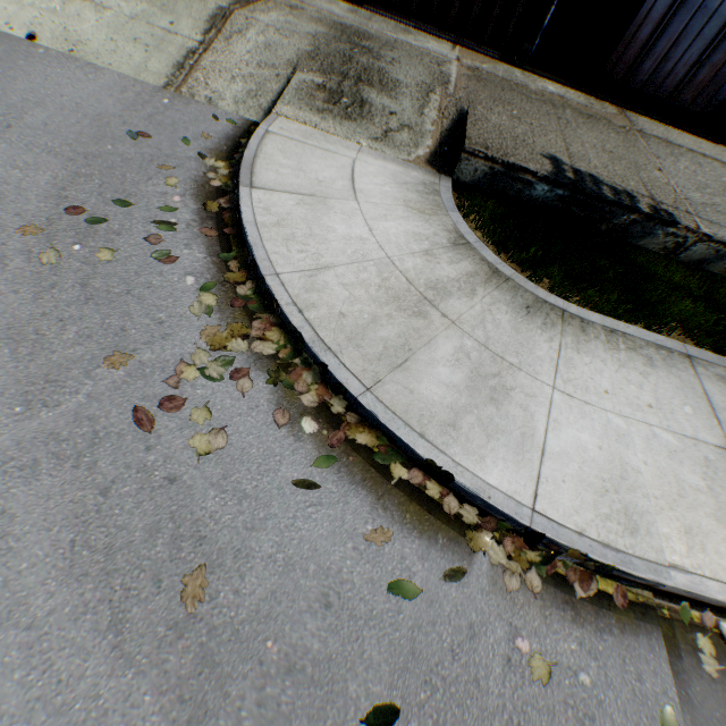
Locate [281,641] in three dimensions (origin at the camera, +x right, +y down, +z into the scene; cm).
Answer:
(-48, 165, 215)

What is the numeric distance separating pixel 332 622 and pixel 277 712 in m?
0.49

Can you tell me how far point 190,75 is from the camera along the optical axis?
231 inches

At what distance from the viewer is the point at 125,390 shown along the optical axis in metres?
2.80

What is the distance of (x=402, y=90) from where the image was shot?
256 inches

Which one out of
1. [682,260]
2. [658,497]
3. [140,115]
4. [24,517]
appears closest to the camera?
[24,517]

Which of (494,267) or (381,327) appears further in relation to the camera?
(494,267)

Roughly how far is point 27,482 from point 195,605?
1.34 metres

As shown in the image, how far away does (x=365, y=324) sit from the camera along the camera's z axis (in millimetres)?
3518

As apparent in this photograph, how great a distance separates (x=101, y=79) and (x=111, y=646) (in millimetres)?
7183

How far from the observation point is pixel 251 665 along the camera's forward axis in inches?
81.0

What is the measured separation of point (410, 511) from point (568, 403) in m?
1.97

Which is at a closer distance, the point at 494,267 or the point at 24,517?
the point at 24,517

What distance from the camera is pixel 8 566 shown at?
6.76 feet

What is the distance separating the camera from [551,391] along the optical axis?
3584mm

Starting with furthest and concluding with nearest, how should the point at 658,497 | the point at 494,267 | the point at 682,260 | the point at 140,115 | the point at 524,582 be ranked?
the point at 682,260 > the point at 140,115 > the point at 494,267 > the point at 658,497 > the point at 524,582

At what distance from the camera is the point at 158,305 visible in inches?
131

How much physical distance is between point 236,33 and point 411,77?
3.16 metres

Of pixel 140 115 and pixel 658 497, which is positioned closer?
pixel 658 497

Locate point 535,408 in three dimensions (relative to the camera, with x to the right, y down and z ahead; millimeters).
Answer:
(1623, 431, 3406)

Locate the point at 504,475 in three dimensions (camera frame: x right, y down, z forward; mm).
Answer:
(1135, 907, 2916)

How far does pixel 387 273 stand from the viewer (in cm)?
404

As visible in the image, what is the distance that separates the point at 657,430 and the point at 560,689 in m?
2.53
